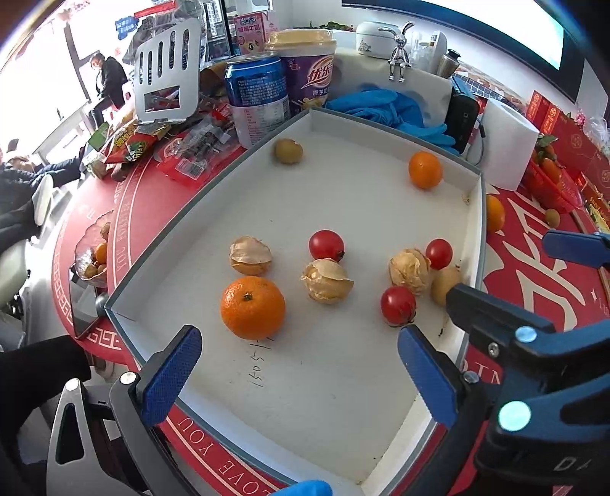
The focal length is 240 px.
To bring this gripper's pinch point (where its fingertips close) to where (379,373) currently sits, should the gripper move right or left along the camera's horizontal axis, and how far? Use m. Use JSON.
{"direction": "right", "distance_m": 0.049}

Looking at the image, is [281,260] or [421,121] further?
[421,121]

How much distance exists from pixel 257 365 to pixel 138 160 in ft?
1.133

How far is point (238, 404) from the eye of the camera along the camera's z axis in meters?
0.120

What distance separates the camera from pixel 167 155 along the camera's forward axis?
9.37 inches

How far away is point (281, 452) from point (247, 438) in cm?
2.3

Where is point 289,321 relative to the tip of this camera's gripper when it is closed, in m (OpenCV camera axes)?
(-0.006, 0.004, 0.015)

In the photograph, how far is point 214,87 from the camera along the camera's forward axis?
267 mm

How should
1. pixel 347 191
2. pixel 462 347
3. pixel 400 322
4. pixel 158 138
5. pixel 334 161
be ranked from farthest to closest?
pixel 158 138 → pixel 334 161 → pixel 347 191 → pixel 400 322 → pixel 462 347

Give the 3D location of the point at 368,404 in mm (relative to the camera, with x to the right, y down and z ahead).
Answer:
(42, 86, 117)

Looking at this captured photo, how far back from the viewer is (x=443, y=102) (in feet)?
0.632

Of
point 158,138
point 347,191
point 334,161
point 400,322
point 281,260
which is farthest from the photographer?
point 158,138

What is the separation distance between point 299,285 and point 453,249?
13.3 centimetres

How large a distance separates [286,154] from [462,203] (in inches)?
7.31

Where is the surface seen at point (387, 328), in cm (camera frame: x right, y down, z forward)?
(5.7, 4.4, 14.0)

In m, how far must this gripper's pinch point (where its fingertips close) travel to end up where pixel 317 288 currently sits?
0.022

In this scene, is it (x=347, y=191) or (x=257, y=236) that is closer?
(x=257, y=236)

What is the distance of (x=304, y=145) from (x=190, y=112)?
137 mm

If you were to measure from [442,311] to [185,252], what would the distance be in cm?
20.2

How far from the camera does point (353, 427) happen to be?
11.0cm

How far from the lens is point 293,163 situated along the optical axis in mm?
224

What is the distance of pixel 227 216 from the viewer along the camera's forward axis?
19.3cm

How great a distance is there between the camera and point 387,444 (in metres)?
0.102

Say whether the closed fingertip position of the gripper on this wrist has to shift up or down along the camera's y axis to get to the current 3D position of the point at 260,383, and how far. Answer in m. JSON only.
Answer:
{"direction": "down", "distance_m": 0.040}

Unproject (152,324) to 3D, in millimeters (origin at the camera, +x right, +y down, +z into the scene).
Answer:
(-111, 49, 147)

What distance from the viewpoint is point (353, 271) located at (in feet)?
0.531

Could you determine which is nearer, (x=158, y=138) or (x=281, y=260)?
(x=281, y=260)
